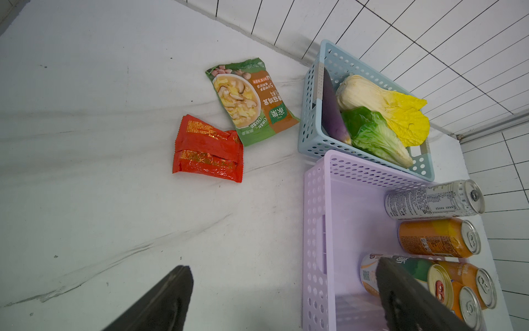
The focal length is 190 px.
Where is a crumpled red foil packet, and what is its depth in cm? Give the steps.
Position in the image: (206, 149)
Edges: (175, 142), (243, 153)
Apparent span = √((243 - 175)² + (153 - 142)²) = 69 px
Physical span ≈ 9.8 cm
Depth = focal length · physical span / apparent span = 190 · 9.8 / 69 = 27.0 cm
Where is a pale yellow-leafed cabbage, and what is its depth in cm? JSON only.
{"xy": [380, 103], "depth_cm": 38.5}
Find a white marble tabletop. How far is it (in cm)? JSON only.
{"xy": [114, 200], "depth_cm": 22.3}
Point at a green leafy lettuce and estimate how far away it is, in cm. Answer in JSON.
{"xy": [372, 134], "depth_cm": 33.0}
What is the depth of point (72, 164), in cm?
21.6
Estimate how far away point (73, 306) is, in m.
0.187
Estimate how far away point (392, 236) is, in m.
0.402
